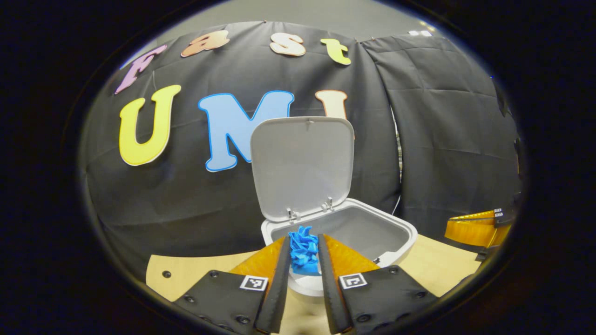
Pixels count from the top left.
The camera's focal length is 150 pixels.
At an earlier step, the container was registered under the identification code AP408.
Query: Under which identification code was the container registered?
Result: The container was registered under the code AP408.
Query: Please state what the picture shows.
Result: The picture shows a gripper holding a crinkled blue item in front of an open, light-coloured container, with colourful letters on a dark curtain behind.
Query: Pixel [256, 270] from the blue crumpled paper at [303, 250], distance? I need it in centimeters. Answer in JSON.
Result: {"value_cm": 5.4}
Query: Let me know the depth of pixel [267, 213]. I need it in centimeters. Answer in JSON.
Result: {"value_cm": 26.2}
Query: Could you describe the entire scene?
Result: A wide-angle view shows two gripper fingers with orange sides and black-and-white markers, closed around a crinkled blue item. Beyond them, a grey-white container stands open on a pale wooden surface. Behind it hangs a dark curtain decorated with large colourful letters, and part of another orange device is visible at the right.
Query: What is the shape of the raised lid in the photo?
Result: The raised lid is roughly square with rounded corners.
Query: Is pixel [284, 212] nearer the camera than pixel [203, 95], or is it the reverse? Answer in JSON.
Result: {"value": "pixel [284, 212]"}
